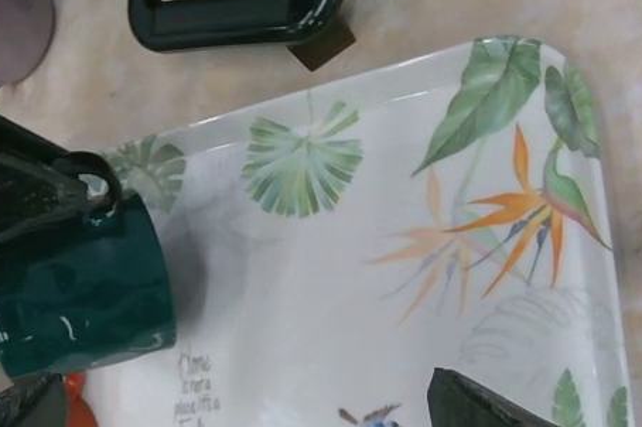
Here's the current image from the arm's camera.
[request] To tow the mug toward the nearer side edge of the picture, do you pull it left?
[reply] yes
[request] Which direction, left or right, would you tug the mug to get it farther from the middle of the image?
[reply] left
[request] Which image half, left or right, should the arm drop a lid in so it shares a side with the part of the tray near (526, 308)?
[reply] right
